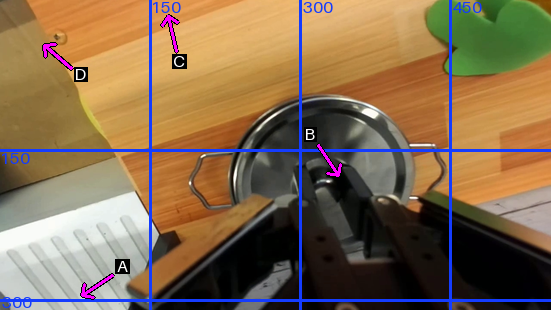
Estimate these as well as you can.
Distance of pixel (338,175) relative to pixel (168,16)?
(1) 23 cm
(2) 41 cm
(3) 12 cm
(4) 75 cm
3

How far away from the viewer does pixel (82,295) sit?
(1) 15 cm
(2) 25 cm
2

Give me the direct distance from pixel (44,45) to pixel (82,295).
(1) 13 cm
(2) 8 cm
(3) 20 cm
3

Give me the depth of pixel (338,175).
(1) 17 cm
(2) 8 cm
1

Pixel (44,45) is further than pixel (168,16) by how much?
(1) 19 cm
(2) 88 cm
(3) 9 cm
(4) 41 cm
3

